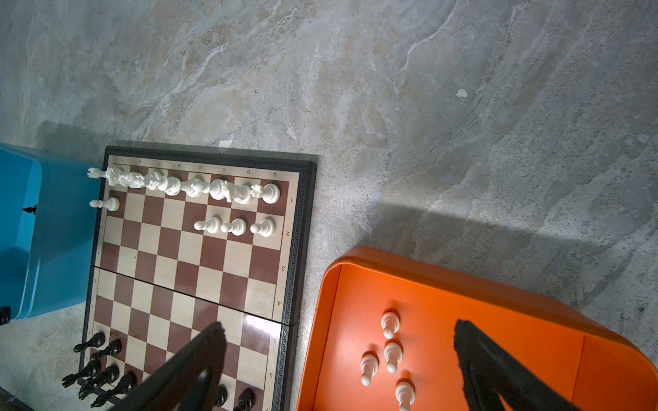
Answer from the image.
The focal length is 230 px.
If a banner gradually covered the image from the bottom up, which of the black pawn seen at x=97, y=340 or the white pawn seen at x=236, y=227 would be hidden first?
the black pawn

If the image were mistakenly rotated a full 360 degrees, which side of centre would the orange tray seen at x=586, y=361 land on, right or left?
right

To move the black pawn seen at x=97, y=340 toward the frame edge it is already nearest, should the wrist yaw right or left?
right

